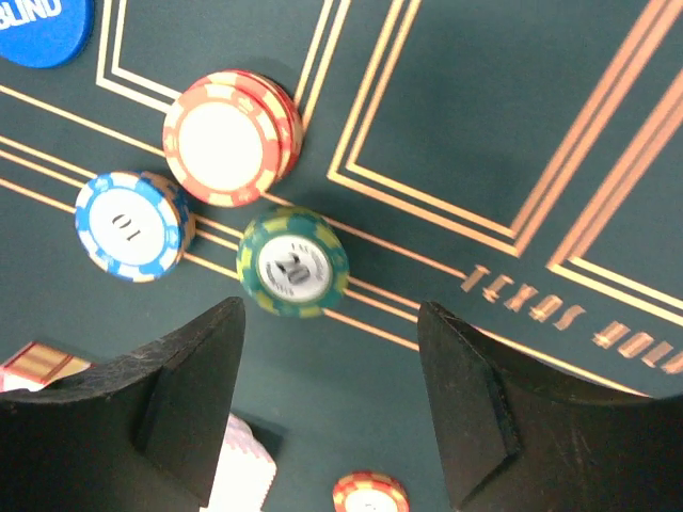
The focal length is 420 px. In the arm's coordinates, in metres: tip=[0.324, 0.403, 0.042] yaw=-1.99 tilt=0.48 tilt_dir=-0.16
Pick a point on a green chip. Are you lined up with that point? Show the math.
Green chip: pixel (292, 261)
Going straight down, the gripper lands at: (333, 297)
Gap right in the image: about -0.015 m
Gap up in the image: about 0.014 m
Image right, in the arm's axes = (cos(yaw), sin(yaw)) = (cos(-1.99), sin(-1.99)) = (-0.407, -0.913)
Image up, in the arm's axes = (-sin(yaw), cos(yaw)) = (0.913, -0.407)
Move = gap right * image right + gap up * image up = -0.015 * (-0.407, -0.913) + 0.014 * (0.913, -0.407) = (0.019, 0.008) m
Target = tip + move = (0.324, 0.403) + (0.019, 0.008) = (0.343, 0.411) m
Length of the move = sqrt(0.019^2 + 0.008^2) = 0.021 m
Lined up (within 0.02 m)? 0.021 >= 0.02, so no
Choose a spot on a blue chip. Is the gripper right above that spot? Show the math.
Blue chip: pixel (44, 32)
Going straight down, the gripper lands at: (333, 297)
Gap right in the image: about -0.104 m
Gap up in the image: about 0.089 m
Image right, in the arm's axes = (cos(yaw), sin(yaw)) = (cos(-1.99), sin(-1.99)) = (-0.407, -0.913)
Image up, in the arm's axes = (-sin(yaw), cos(yaw)) = (0.913, -0.407)
Move = gap right * image right + gap up * image up = -0.104 * (-0.407, -0.913) + 0.089 * (0.913, -0.407) = (0.124, 0.059) m
Target = tip + move = (0.324, 0.403) + (0.124, 0.059) = (0.448, 0.462) m
Length of the move = sqrt(0.124^2 + 0.059^2) = 0.137 m
Lined up (within 0.02 m)? 0.137 >= 0.02, so no
